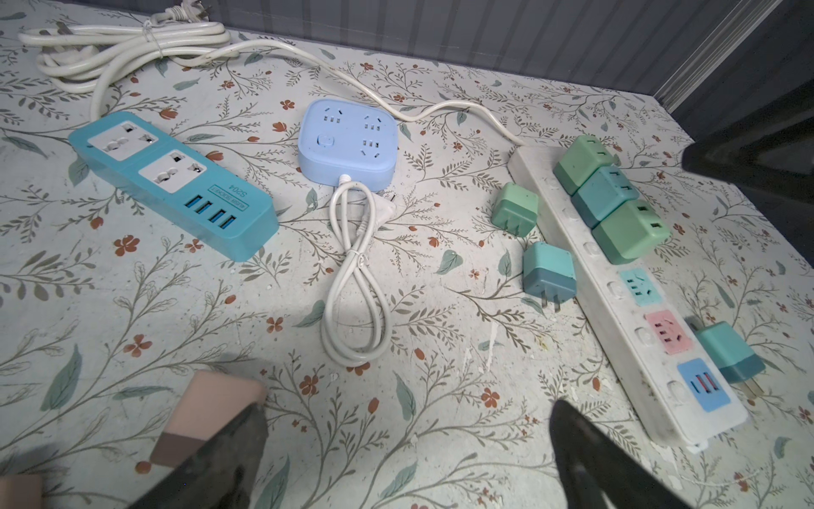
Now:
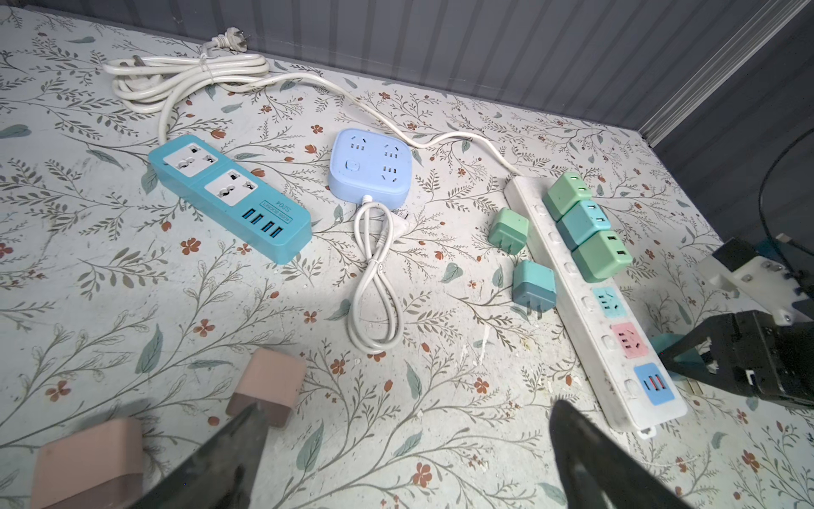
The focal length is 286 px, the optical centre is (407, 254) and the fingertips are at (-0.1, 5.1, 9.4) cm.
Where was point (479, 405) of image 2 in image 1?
[488, 423]
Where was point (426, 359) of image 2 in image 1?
[420, 369]
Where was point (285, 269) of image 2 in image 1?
[244, 267]
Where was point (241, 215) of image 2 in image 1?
[184, 204]
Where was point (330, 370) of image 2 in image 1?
[298, 390]
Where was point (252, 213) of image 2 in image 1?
[197, 201]
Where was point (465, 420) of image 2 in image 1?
[471, 444]
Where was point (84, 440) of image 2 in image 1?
out of view
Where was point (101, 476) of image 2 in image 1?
out of view
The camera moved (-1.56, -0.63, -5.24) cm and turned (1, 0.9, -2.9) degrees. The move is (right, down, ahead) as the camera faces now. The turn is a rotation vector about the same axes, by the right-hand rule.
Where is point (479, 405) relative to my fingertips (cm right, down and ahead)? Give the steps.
Same point in image 1: (488, 423)
Lens distortion: small
Corrected for the turn = (488, 423) rotated by (-1, -0.9, 2.9) degrees = (475, 433)
Shift in y = 433 - 405 = 28 px
Pixels from centre = 433 - 254 = 179 px
Depth = (focal length × move down - pixels from centre × move ahead) / shift = (286 × (-0.63) - 179 × (-5.24)) / 28 = (-180.18 - (-937.96)) / 28 = 757.78 / 28 = 27.1 cm
Right of the camera ≈ 6.8 cm
Down from the camera ≈ 13.4 cm
Offset = (right, down, depth) - fingertips = (6.8, 13.4, 27.1) - (-0.1, 5.1, 9.4) = (6.9, 8.3, 17.7) cm
Would the fingertips close on that exact spot? no
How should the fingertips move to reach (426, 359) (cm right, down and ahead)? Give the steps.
Same point in image 1: (420, 369)
Lens distortion: small
Corrected for the turn = (420, 369) rotated by (-1, -0.9, 2.9) degrees = (410, 375)
Shift in x = 410 - 426 = -16 px
Pixels from centre = 410 - 407 = 3 px
Depth = (focal length × move right - pixels from centre × move ahead) / shift = (286 × (-1.56) - 3 × (-5.24)) / (-16) = (-446.16 - (-15.72)) / (-16) = -430.44 / (-16) = 26.9 cm
Right of the camera ≈ 1.8 cm
Down from the camera ≈ 9.3 cm
Offset = (right, down, depth) - fingertips = (1.8, 9.3, 26.9) - (-0.1, 5.1, 9.4) = (1.9, 4.2, 17.5) cm
Would the fingertips close on that exact spot? no
